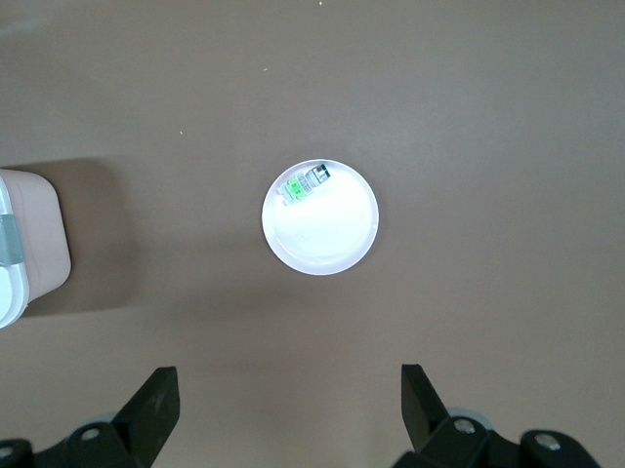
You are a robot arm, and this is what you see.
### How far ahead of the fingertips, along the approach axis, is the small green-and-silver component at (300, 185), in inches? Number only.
16.9

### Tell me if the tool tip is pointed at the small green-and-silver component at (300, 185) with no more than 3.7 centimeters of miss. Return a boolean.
False

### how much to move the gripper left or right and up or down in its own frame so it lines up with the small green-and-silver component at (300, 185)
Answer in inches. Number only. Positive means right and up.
[-0.3, 3.4]

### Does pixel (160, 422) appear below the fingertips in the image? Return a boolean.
True

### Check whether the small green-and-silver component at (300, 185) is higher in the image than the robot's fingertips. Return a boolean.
True

